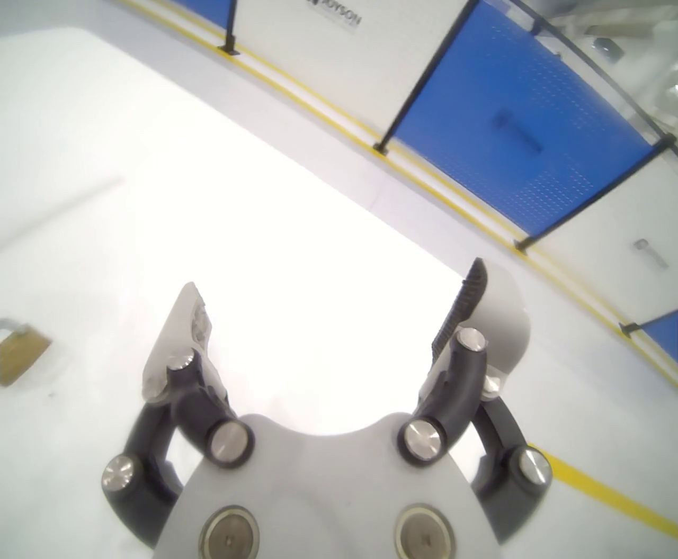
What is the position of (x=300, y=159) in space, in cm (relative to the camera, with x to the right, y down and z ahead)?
(-20.6, -65.6, 150.3)

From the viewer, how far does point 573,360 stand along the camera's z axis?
5.040 ft

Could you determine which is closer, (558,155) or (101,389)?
(101,389)

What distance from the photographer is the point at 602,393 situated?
149.2cm

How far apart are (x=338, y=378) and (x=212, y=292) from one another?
0.166 meters

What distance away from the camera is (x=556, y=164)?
1.636m

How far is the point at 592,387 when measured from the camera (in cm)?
147.3

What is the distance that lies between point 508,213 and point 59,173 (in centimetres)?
242.5

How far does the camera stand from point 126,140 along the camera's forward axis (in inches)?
13.25

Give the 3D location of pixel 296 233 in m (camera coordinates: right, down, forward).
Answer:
(-0.055, -0.052, 0.372)

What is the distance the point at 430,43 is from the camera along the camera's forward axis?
4.866 feet

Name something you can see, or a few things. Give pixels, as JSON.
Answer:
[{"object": "padlock", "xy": [19, 350]}]

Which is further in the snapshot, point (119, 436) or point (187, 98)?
point (187, 98)

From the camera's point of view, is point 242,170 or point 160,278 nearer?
point 160,278

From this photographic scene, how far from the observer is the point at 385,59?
163.1 centimetres

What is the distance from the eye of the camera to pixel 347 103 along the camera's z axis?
1.906 meters

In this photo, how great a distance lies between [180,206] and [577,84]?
215.6 cm

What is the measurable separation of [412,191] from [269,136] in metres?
1.018
